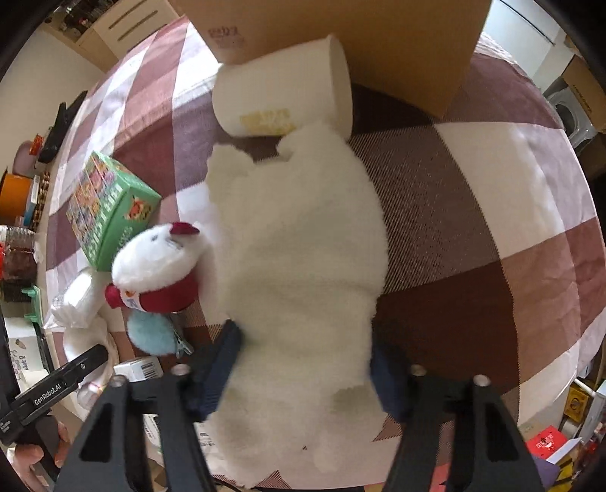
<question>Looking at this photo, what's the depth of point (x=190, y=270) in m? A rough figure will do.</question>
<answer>0.13 m</answer>
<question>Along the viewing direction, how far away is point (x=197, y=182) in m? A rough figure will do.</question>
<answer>0.16 m</answer>
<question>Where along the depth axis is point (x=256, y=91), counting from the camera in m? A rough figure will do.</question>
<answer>0.10 m</answer>
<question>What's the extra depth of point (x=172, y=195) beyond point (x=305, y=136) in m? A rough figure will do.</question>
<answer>0.06 m</answer>
